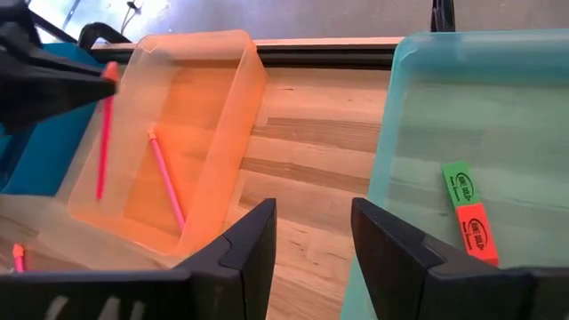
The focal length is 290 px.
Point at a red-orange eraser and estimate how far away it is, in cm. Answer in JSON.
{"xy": [477, 233], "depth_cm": 23.4}
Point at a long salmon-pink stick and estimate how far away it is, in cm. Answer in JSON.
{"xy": [105, 140], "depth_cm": 34.2}
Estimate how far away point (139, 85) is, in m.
0.41
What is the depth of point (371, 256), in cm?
8.7
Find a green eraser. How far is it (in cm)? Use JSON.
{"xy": [459, 185], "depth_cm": 25.1}
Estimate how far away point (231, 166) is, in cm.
33.3
